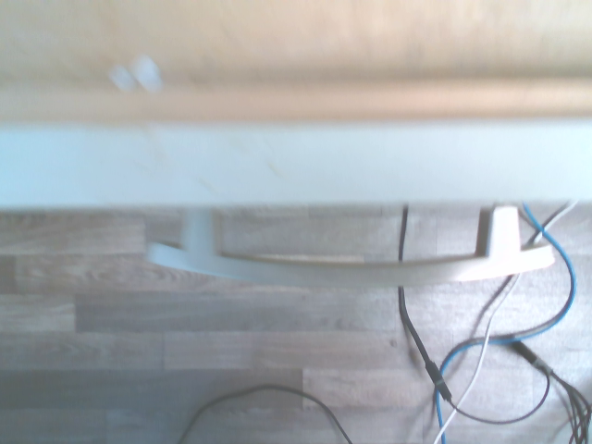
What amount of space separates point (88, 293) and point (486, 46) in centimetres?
85.1

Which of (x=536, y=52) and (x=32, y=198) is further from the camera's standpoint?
(x=536, y=52)

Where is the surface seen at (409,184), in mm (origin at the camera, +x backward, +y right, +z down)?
(-140, 28, -8)

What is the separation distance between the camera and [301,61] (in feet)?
0.789

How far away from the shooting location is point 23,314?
0.950 m

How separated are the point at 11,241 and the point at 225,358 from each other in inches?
16.01

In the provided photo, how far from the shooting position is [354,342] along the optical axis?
3.134ft

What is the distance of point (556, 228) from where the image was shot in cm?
95.2

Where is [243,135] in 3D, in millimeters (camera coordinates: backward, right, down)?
(-131, -12, -19)

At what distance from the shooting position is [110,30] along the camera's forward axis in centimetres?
23.7

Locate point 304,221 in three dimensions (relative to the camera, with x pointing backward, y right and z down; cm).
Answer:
(-94.9, 1.3, 0.6)

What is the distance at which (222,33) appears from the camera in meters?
0.238

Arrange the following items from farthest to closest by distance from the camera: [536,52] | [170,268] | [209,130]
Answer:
[170,268]
[536,52]
[209,130]

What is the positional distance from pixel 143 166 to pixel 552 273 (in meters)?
0.953

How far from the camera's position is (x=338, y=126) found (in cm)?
13.3

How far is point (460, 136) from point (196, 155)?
6.3cm

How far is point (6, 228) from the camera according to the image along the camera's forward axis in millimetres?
945

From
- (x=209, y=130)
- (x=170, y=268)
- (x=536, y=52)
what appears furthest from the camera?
(x=170, y=268)

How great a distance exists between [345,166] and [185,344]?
0.870 m

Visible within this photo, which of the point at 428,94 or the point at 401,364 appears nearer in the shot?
the point at 428,94

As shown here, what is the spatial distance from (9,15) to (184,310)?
0.757 m

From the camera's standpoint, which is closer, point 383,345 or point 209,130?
point 209,130

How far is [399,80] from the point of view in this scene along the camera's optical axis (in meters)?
0.242
